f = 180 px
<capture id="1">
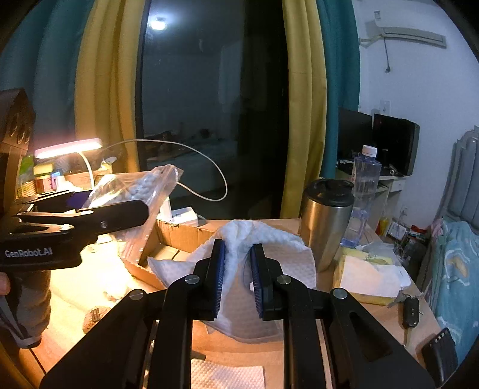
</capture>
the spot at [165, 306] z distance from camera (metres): 0.064
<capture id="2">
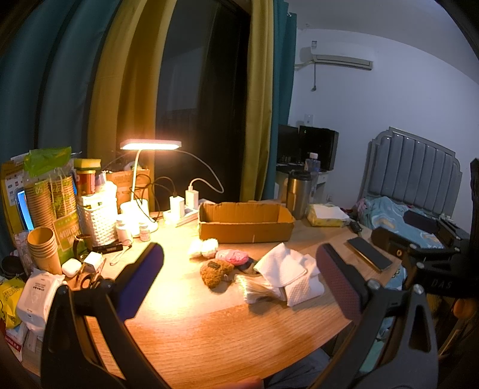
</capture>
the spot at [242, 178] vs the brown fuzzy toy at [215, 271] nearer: brown fuzzy toy at [215, 271]
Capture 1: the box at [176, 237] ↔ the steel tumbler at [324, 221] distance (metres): 0.288
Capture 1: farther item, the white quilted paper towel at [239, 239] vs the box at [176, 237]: box
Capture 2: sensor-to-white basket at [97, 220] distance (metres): 0.345
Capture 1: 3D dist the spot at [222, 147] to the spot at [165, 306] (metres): 0.854
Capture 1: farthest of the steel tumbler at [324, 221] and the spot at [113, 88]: spot at [113, 88]
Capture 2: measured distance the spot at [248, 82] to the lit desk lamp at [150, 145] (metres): 0.923
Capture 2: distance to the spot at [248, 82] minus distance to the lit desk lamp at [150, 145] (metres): 0.652
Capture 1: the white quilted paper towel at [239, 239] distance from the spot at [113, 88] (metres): 0.634
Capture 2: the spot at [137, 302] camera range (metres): 0.070
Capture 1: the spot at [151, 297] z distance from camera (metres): 0.071
